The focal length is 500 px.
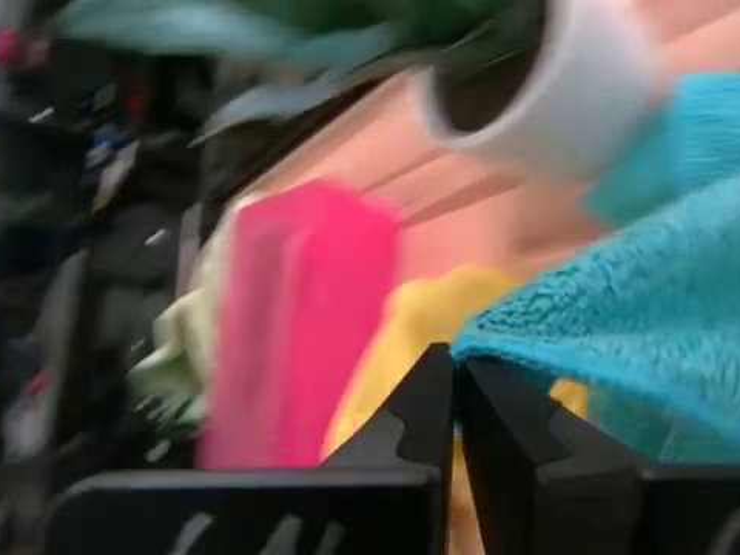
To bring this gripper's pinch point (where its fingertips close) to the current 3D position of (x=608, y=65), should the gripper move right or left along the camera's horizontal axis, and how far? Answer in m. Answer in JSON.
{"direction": "right", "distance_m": 0.082}

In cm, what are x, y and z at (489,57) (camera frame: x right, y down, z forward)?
(5.2, -9.5, 21.2)

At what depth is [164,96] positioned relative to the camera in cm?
271.9

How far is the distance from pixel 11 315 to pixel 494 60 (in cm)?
148.3

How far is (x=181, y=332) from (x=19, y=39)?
2.70m

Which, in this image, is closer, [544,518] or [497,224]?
[544,518]

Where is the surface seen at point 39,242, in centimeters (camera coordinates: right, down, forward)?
(-177.0, -18.6, 283.0)

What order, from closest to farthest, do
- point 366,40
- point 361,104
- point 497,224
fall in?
1. point 366,40
2. point 497,224
3. point 361,104

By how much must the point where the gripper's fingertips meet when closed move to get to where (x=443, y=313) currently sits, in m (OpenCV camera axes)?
(0.019, 0.000, 0.150)

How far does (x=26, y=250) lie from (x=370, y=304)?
3.06 meters

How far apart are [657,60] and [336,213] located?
0.21m

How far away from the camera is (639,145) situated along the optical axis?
0.749ft

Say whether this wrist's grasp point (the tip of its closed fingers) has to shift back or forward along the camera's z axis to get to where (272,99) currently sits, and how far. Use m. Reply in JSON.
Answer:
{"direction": "forward", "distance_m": 0.067}

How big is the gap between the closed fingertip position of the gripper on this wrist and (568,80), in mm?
147

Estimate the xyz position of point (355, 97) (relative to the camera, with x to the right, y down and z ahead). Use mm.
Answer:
(-13, -168, 471)

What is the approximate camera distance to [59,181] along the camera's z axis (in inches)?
110.96

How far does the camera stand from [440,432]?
0.07 metres

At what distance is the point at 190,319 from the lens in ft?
1.94

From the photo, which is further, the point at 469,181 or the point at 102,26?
the point at 469,181

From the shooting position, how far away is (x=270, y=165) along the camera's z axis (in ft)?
2.00

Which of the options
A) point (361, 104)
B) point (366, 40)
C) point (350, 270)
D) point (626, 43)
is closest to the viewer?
point (366, 40)

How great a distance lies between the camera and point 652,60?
0.23m

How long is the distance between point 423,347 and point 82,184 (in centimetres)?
311.7

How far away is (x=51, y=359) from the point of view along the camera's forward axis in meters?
1.01

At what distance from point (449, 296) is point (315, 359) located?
217 mm

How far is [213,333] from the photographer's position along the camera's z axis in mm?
559

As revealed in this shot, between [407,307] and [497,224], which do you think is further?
[497,224]
